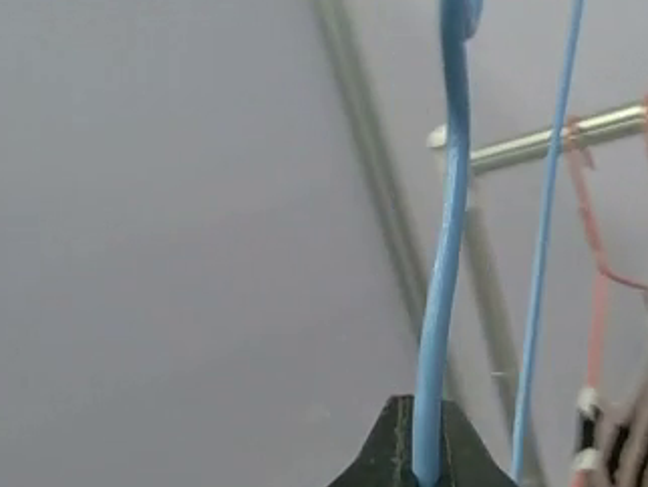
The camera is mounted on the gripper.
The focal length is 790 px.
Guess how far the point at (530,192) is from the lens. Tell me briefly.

The depth is 32.6 in.

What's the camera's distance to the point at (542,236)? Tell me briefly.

It's 32.0 in away.

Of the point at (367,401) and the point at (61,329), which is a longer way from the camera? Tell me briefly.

I'd go with the point at (367,401).

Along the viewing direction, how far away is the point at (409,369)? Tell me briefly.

Roughly 40.5 in.

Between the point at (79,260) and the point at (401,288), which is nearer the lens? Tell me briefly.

The point at (79,260).

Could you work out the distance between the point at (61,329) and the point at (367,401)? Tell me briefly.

About 14.7 in.

